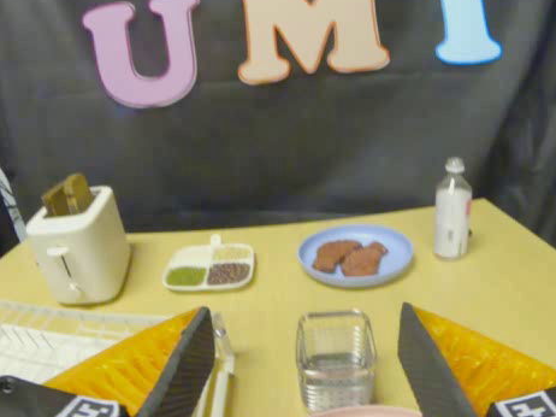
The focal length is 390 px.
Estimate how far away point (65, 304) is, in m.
0.552
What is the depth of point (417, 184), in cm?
95.6
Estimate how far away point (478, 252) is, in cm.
64.4
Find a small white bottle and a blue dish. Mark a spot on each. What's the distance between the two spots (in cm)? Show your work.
Small white bottle: at (454, 197), depth ≈ 63.2 cm
Blue dish: at (347, 233), depth ≈ 73.4 cm
Difference across the image ≈ 19.3 cm
Depth difference = 73.4 - 63.2 = 10.2 cm
Distance = √(difference across the image² + depth difference²) = √(19.3² + 10.2²) = 21.8 cm
